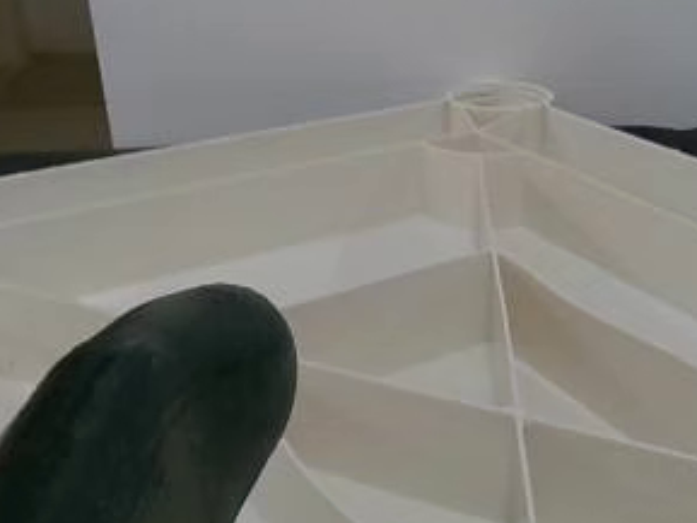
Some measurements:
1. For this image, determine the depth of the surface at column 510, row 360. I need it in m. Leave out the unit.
0.313
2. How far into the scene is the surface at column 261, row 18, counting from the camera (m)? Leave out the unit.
0.543
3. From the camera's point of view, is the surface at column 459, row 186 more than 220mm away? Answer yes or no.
yes
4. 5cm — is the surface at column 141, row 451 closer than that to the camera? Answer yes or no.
no
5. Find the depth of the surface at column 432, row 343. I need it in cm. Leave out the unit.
33.5
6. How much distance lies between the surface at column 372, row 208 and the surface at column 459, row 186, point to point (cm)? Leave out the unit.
4.2
